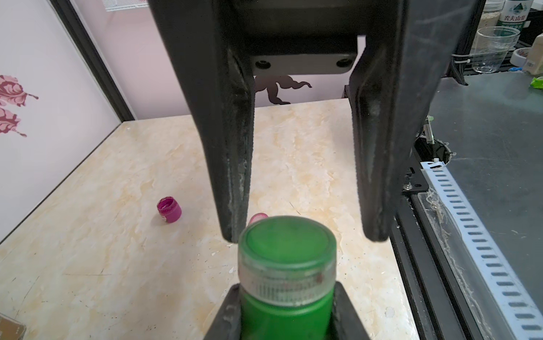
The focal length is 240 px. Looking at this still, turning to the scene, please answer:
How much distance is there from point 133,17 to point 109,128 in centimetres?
32.2

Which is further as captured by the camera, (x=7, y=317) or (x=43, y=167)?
(x=43, y=167)

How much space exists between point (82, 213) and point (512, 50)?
1.267 metres

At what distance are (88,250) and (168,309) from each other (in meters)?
0.211

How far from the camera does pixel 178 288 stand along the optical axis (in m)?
0.362

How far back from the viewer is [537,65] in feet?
1.963

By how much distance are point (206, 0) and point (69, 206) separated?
2.076 ft

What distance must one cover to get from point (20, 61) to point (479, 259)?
0.943m

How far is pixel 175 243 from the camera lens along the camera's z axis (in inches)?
16.52

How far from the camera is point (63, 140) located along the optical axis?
0.652 metres

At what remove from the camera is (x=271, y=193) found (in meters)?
0.463

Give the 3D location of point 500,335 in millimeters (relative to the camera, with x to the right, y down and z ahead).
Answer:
(243, 164, 255)

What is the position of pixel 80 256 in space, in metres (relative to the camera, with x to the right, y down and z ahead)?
(-0.324, 0.137, 0.436)

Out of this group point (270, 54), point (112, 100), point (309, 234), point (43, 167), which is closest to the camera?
point (309, 234)

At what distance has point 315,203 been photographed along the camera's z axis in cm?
42.7

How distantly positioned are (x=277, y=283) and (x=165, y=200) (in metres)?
0.426

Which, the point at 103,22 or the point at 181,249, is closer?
the point at 181,249

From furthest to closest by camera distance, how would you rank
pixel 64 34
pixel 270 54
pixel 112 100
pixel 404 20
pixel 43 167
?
pixel 112 100 > pixel 64 34 > pixel 43 167 > pixel 270 54 > pixel 404 20

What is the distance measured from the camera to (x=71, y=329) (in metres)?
0.348

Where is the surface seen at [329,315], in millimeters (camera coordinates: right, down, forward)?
(19, 44, 81)

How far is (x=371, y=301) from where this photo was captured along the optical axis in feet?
0.993

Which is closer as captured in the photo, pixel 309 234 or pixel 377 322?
pixel 309 234

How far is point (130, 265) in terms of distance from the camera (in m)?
0.404
